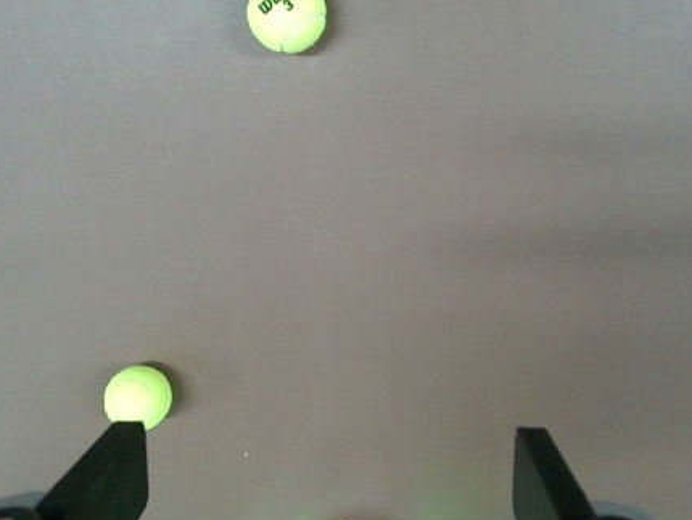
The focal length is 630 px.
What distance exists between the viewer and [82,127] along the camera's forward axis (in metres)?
0.621

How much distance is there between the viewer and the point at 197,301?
67.0 centimetres

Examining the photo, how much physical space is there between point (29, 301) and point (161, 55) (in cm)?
30.4

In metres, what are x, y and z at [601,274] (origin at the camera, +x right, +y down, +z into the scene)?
(0.262, 0.015, 0.632)

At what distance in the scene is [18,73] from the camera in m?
0.608

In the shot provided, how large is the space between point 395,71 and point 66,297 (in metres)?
0.419

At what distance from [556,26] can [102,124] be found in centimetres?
44.8

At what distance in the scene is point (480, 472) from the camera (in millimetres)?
713

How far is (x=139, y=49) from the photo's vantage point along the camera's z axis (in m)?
0.593

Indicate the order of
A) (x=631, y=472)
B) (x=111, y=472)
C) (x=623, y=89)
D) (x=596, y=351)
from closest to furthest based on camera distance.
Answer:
(x=111, y=472) < (x=623, y=89) < (x=596, y=351) < (x=631, y=472)

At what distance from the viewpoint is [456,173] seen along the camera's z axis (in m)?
0.610

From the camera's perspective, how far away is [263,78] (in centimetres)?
59.4

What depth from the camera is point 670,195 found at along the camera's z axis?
60.2 centimetres

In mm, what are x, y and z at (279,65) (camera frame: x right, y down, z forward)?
(-64, -186, 589)

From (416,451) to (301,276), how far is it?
24.1 centimetres

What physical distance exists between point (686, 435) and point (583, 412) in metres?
0.119

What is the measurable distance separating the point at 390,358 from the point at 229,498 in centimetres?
26.0

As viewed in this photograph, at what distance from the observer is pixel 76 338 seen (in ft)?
2.274

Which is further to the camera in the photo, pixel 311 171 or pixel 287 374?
pixel 287 374

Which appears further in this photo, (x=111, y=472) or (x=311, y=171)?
(x=311, y=171)

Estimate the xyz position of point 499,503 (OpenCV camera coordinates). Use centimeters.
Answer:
(17.7, 27.9, 72.4)

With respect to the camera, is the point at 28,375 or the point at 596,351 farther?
the point at 28,375

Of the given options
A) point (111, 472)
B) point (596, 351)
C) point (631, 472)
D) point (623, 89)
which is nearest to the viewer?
point (111, 472)
